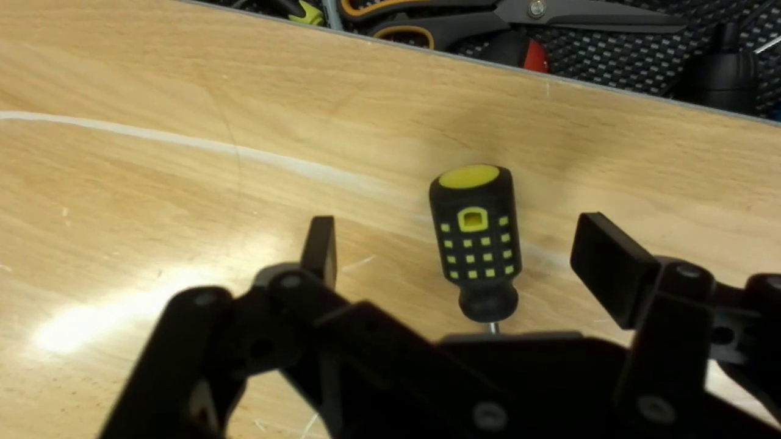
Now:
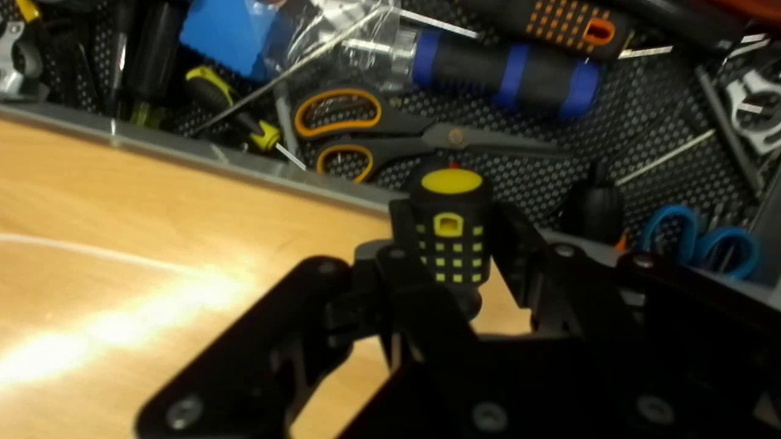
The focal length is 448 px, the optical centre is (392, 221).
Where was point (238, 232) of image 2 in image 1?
[284, 90]
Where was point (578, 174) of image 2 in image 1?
[691, 51]
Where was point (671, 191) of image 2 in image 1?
out of view
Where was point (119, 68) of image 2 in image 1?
out of view
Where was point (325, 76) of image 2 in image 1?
out of view
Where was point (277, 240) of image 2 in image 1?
[335, 98]
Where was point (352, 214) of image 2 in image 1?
[434, 54]
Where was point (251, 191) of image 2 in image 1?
[300, 32]
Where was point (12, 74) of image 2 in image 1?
out of view
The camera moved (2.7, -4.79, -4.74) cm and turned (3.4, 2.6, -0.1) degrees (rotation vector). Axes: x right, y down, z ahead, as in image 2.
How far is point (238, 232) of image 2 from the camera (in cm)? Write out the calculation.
In image 1: (284, 90)
Lens distortion: small
Without the rotation = (284, 90) rotated by (-3.4, -2.6, 0.1) degrees = (264, 117)
Parallax in y = 117 - 232 = -115 px
Pixels from centre = 117 - 221 = -104 px
Depth = (focal length * move down - pixels from centre * move ahead) / parallax = (448 * (-4.79) - (-104) * (-4.74)) / (-115) = (-2145.92 - 492.96) / (-115) = -2638.88 / (-115) = 22.9 cm
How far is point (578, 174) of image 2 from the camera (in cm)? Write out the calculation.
In image 1: (691, 51)
Lens distortion: small
Without the rotation = (691, 51) rotated by (-3.4, -2.6, 0.1) degrees = (657, 86)
Parallax in y = 86 - 174 = -88 px
Pixels from centre = 86 - 221 = -135 px
Depth = (focal length * move down - pixels from centre * move ahead) / parallax = (448 * (-4.79) - (-135) * (-4.74)) / (-88) = (-2145.92 - 639.9) / (-88) = -2785.82 / (-88) = 31.7 cm
